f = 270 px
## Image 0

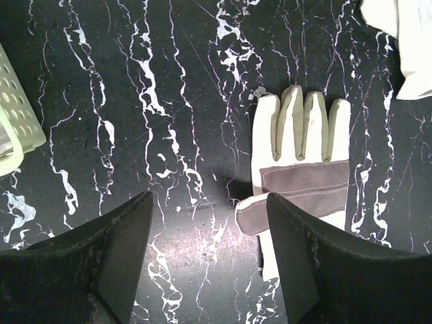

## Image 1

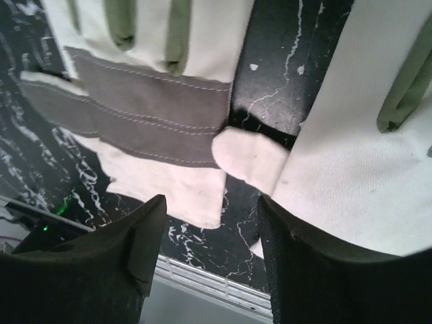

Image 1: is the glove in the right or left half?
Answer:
left
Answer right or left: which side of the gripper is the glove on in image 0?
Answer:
right
